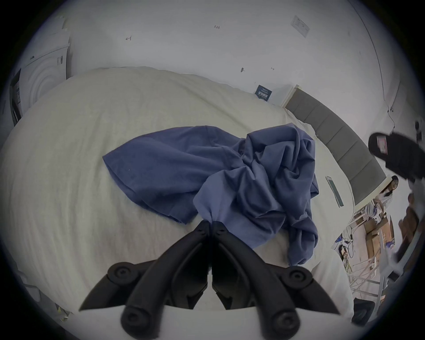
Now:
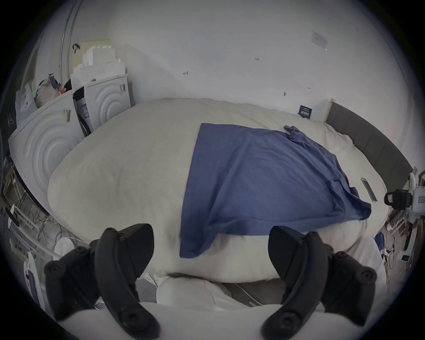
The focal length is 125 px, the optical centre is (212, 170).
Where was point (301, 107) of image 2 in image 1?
[260, 87]
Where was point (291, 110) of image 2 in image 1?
[247, 89]
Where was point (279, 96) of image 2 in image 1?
[235, 71]
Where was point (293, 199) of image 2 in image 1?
hidden
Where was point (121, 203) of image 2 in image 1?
out of view
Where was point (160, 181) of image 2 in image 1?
out of view
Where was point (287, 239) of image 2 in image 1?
on the gripper
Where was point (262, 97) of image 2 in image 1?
[214, 70]
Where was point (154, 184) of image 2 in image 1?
out of view
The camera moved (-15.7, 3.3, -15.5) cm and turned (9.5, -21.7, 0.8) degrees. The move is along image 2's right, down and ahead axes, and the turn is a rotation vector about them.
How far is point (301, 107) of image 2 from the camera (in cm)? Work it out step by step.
Match in image 1: (260, 87)
Lens distortion: too large to triangulate
Depth ~ 102.6 cm
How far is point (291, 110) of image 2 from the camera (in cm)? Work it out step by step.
Match in image 1: (247, 89)
Lens distortion: too large to triangulate
Depth ~ 107.4 cm
